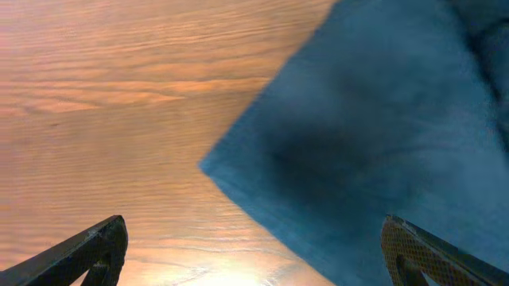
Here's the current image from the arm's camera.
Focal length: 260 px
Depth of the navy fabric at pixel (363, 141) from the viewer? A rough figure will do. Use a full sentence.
In camera coordinates, the navy fabric at pixel (363, 141) has a depth of 25 cm.

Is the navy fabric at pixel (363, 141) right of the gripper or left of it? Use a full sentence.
From the hand's current position, the navy fabric at pixel (363, 141) is to the right.

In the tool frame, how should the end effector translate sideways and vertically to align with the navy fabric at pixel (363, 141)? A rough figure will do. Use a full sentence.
It's 11 cm to the right and 3 cm down in the gripper's frame.

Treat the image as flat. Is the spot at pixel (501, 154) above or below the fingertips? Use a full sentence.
The spot at pixel (501, 154) appears above the fingertips in the image.

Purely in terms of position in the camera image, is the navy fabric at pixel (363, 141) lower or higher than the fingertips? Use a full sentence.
In the camera image, the navy fabric at pixel (363, 141) appears higher than the fingertips.

